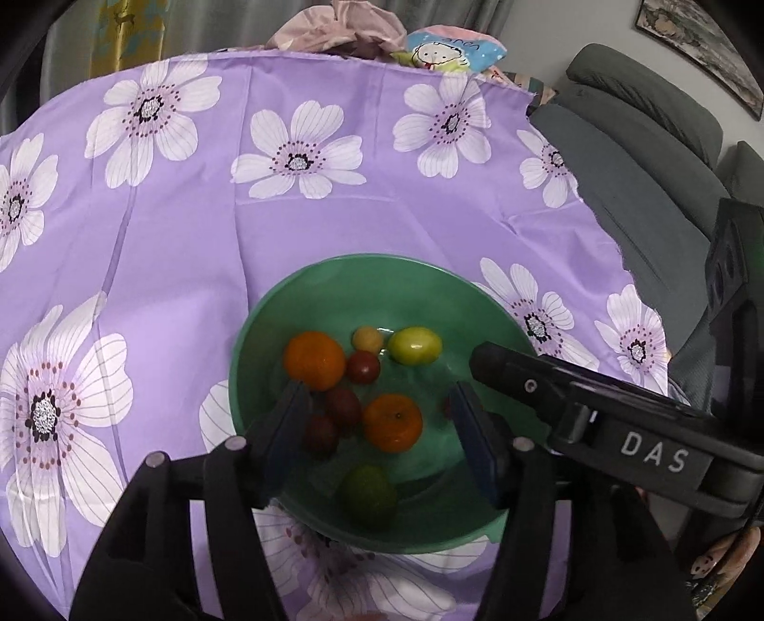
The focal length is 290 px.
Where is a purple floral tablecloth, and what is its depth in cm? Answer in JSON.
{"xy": [190, 238], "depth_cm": 26.9}
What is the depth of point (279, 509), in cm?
13.0
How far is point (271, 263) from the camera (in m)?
0.277
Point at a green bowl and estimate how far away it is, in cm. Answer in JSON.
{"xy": [362, 260], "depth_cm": 21.8}
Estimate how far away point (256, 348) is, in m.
0.163
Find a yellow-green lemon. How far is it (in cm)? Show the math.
Location: (414, 346)
Endpoints: (387, 346), (442, 346)
Size in pixels = 442 - 387 = 55 px
True size: about 4.7 cm
Depth = focal length * true size / size in pixels = 290 * 4.7 / 55 = 24.8 cm
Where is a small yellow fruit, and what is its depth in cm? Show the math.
Location: (367, 338)
Endpoints: (352, 335), (384, 343)
Size in pixels = sqrt((384 - 352)^2 + (343 - 335)^2) = 33 px
True size: about 2.7 cm
Depth = focal length * true size / size in pixels = 290 * 2.7 / 33 = 23.7 cm
